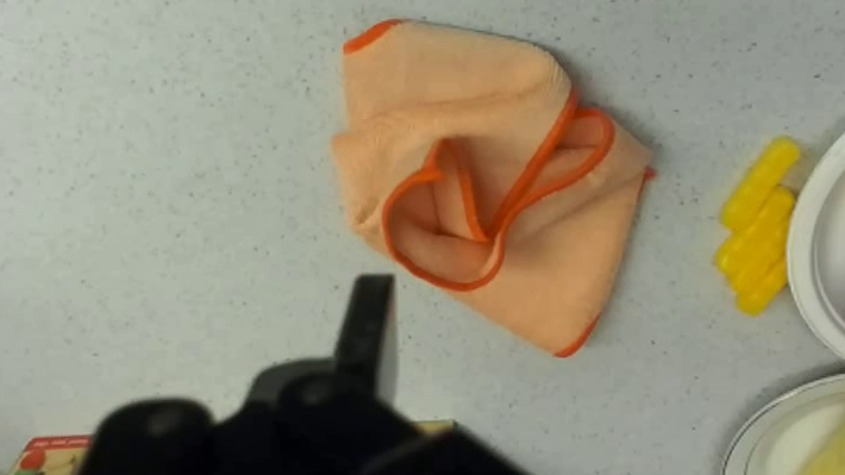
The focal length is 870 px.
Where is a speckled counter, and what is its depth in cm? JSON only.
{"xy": [47, 66], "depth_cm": 44.2}
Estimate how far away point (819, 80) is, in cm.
41.5
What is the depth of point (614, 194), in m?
0.436
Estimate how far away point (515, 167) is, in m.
0.416
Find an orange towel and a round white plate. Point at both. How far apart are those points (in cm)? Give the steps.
Orange towel: pixel (511, 161), depth ≈ 41.4 cm
Round white plate: pixel (840, 243), depth ≈ 44.4 cm
Gap across the image ≈ 17.4 cm
Depth gap = 44.4 - 41.4 = 3.0 cm
Straight-line distance = √(gap across the image² + depth gap²) = √(17.4² + 3.0²) = 17.7 cm
